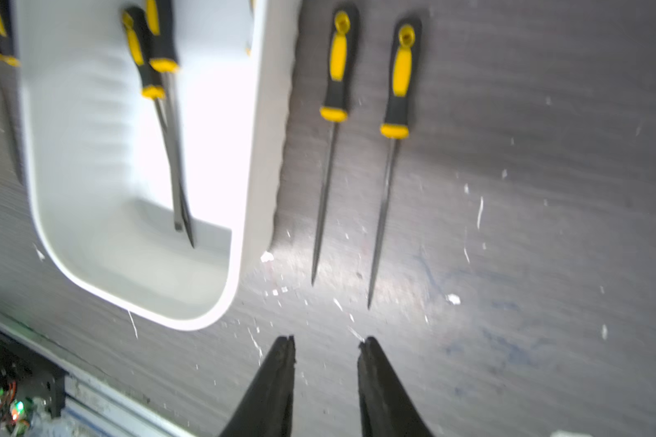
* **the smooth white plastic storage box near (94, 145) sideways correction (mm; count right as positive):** -178
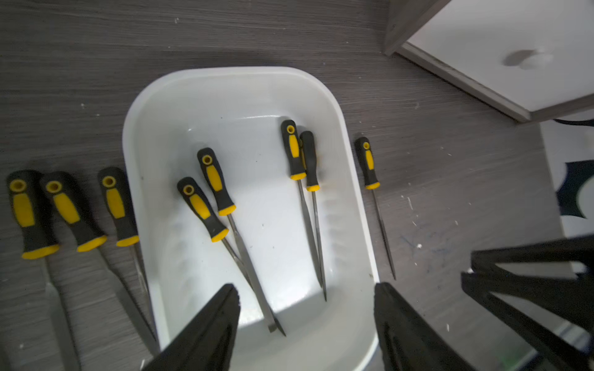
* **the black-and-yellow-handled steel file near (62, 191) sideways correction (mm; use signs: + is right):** -181
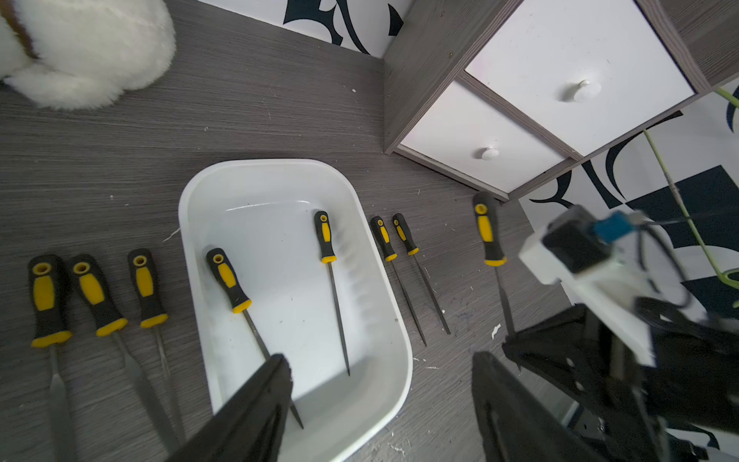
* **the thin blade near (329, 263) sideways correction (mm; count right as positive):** -55
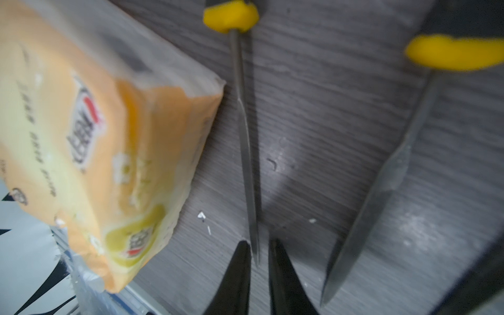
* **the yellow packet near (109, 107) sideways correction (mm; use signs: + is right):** -38
